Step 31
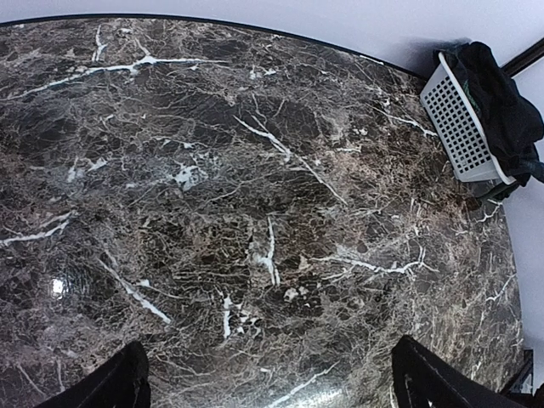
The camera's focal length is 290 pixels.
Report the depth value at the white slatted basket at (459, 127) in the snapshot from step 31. approximately 16.6 inches
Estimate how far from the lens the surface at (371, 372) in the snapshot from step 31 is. approximately 11.5 inches
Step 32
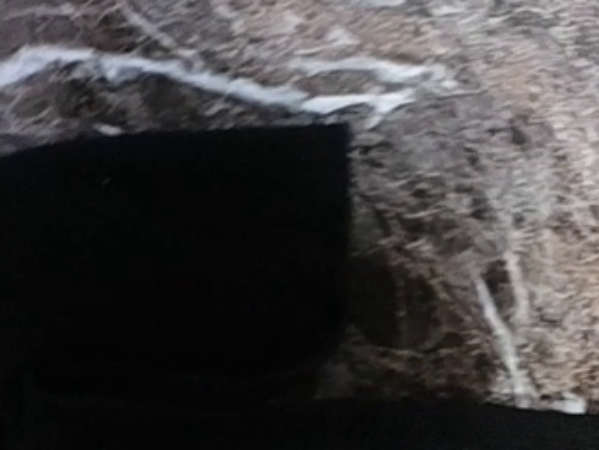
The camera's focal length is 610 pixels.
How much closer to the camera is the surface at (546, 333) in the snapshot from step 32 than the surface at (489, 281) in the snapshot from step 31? 11.3 inches
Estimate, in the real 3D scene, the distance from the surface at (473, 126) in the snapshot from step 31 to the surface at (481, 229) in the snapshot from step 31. approximately 8.3 inches
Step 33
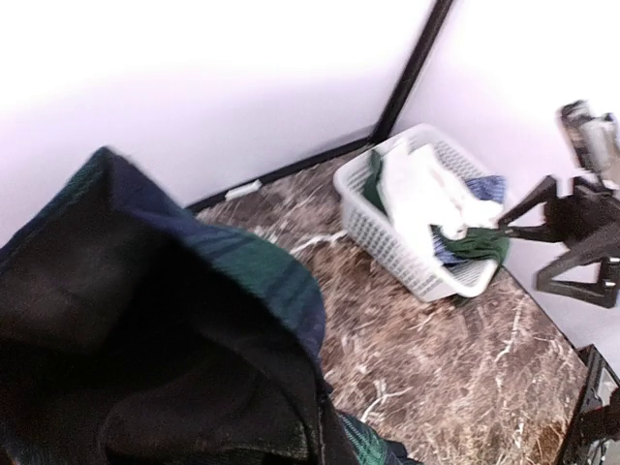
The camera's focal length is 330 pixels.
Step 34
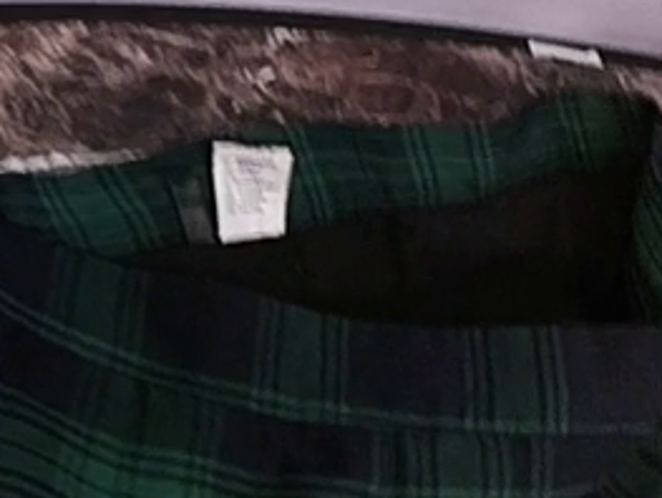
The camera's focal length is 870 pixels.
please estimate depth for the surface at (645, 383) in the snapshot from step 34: approximately 11.7 inches
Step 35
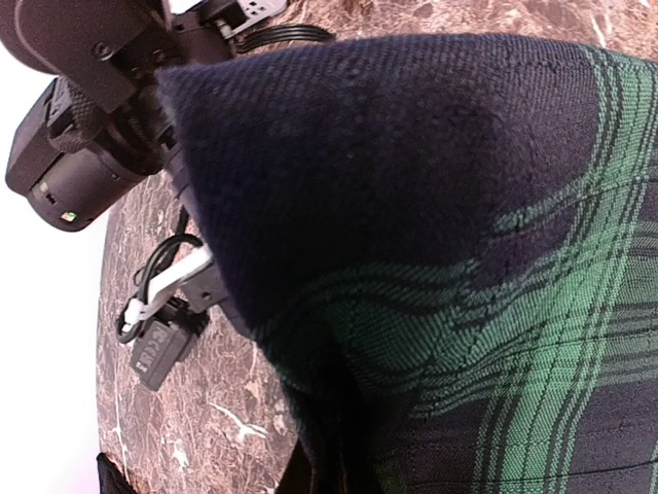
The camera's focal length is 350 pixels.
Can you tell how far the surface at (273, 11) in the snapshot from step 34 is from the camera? approximately 18.2 inches
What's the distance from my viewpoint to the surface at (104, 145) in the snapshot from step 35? approximately 5.3 inches
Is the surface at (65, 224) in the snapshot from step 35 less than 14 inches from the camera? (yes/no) yes
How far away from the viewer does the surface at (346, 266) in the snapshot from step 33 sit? approximately 20.1 inches
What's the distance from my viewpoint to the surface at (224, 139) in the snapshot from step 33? approximately 18.2 inches
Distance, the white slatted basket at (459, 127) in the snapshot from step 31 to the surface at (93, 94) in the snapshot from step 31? approximately 21.8 inches
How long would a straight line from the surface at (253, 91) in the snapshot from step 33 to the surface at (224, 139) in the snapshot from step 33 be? approximately 3.2 inches
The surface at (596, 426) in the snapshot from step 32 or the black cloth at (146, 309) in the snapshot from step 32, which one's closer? the black cloth at (146, 309) in the snapshot from step 32
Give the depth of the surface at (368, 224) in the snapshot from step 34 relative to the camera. approximately 14.7 inches
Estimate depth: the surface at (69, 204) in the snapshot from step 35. approximately 5.8 inches
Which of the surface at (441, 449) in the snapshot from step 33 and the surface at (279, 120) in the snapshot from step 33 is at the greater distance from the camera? the surface at (279, 120) in the snapshot from step 33
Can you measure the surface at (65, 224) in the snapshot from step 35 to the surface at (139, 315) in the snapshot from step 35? approximately 2.6 inches
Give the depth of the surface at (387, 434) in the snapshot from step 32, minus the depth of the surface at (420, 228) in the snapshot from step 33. -15.0 inches
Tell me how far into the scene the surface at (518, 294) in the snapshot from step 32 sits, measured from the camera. approximately 5.8 inches
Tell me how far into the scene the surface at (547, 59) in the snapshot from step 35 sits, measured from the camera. approximately 2.6 inches
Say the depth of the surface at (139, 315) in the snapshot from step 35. approximately 6.0 inches
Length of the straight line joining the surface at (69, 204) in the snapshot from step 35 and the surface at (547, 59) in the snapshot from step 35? approximately 7.9 inches
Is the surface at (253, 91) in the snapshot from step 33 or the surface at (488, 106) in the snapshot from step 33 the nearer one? the surface at (253, 91) in the snapshot from step 33
